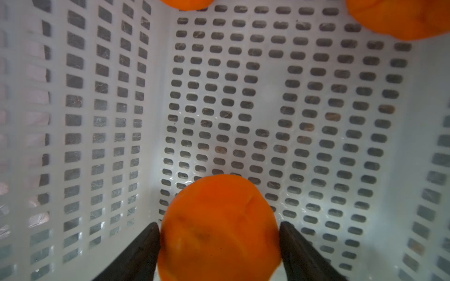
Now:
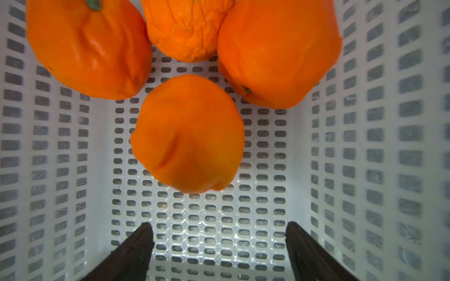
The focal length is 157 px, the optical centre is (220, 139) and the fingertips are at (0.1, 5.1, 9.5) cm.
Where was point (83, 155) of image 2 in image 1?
[142, 66]
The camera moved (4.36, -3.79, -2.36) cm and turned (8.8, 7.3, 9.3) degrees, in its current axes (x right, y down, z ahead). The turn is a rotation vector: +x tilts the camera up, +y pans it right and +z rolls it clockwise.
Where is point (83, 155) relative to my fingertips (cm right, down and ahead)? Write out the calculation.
Same point in image 1: (142, 66)
Lens distortion: small, but non-square pixels can throw off triangulation
Depth ≈ 14.8 cm
Right of the camera ≈ -12.9 cm
Down from the camera ≈ 1.3 cm
Offset = (right, down, depth) - fingertips = (-12.9, 1.3, 14.8) - (0.1, 5.1, 9.5) = (-13.0, -3.8, 5.3) cm
Would the fingertips close on that exact spot? no
